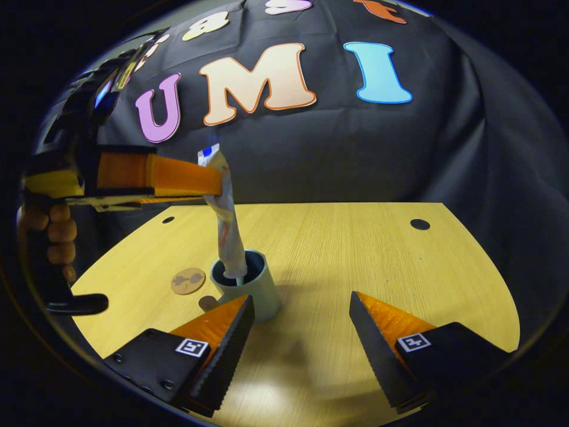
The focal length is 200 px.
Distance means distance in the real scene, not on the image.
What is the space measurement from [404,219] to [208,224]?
59.6 centimetres

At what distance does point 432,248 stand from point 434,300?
6.23 inches

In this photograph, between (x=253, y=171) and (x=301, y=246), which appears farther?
(x=253, y=171)

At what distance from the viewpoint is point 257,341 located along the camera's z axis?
210mm

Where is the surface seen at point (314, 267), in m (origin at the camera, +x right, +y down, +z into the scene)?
(0.056, 0.117, 0.348)

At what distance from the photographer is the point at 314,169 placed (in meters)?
0.57

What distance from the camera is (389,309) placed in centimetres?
10.1

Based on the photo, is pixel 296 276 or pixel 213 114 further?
pixel 213 114

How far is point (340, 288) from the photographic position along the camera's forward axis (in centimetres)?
28.5

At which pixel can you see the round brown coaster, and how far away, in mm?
[188,280], 346 mm

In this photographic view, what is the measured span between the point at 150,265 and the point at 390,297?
1.862 ft

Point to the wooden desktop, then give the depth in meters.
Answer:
(348, 261), 0.345 meters

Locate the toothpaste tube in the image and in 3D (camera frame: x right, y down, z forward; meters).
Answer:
(225, 222), at (-0.056, 0.010, 0.173)

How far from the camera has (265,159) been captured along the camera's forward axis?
0.59 meters

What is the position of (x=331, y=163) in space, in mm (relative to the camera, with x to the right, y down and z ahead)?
(139, -172, 541)

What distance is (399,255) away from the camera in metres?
0.33

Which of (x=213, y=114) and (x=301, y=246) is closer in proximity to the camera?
(x=301, y=246)

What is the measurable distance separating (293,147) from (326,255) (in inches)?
14.63

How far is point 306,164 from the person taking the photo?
1.854ft

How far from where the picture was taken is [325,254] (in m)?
0.38

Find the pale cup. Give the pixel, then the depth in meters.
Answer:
(251, 290), 0.209 meters
